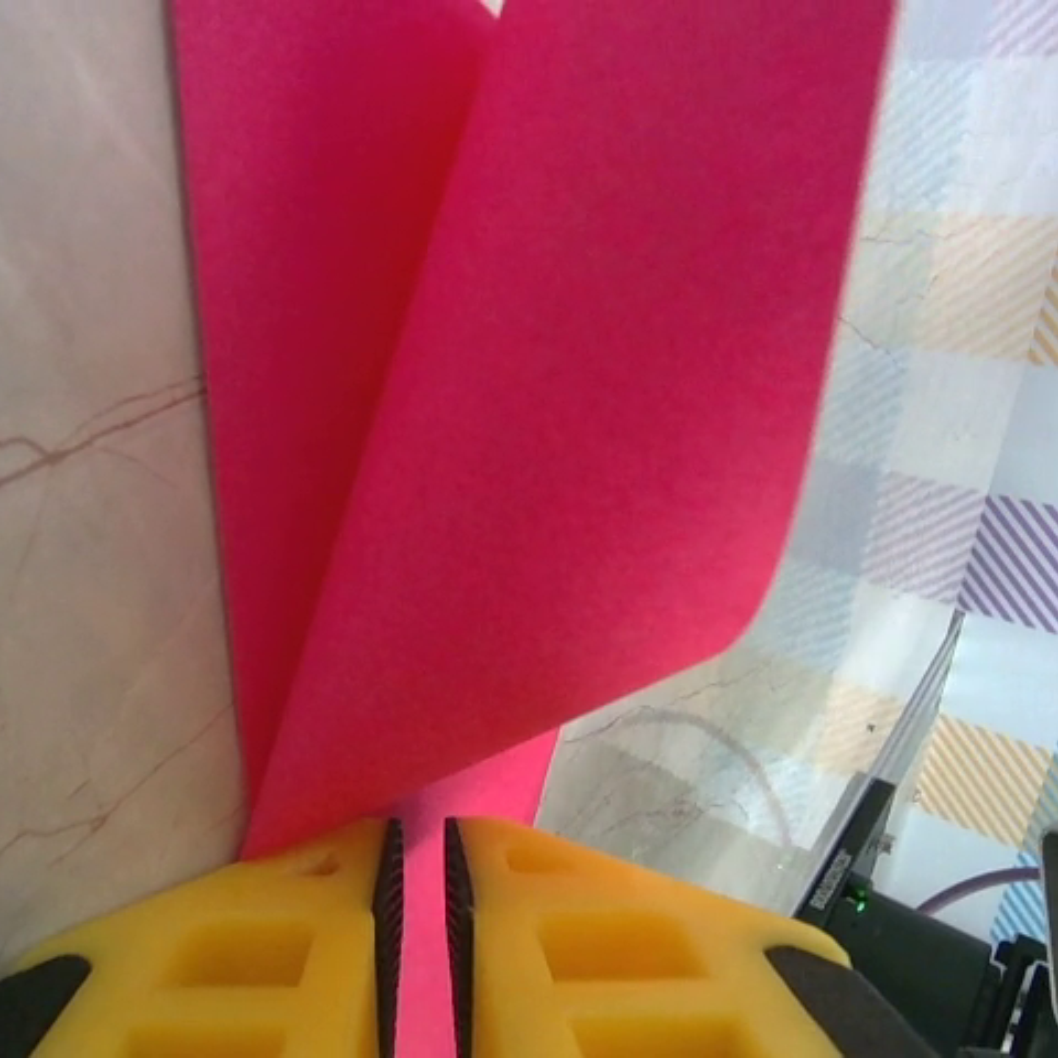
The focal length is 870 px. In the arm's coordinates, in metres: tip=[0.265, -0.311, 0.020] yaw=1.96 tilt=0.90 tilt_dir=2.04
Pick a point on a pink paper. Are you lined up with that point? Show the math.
Pink paper: at (602, 395)
Where the gripper would land if lowered straight down: (391, 841)
Gap right in the image ≈ 0.007 m
Gap up in the image ≈ 0.051 m
Image right, in the arm's axes = (cos(yaw), sin(yaw)) = (cos(1.96), sin(1.96)) = (-0.379, 0.925)
Image up, in the arm's axes = (-sin(yaw), cos(yaw)) = (-0.925, -0.379)
Move = gap right × image right + gap up × image up = 0.007 × (-0.379, 0.925) + 0.051 × (-0.925, -0.379) = (-0.050, -0.013) m
Goal = tip + move = (0.265, -0.311) + (-0.050, -0.013) = (0.215, -0.324) m
Length of the move = √((-0.050)² + (-0.013)²) = 0.052 m
Lined up (within 0.02 m)? 0.052 ≥ 0.02, so no
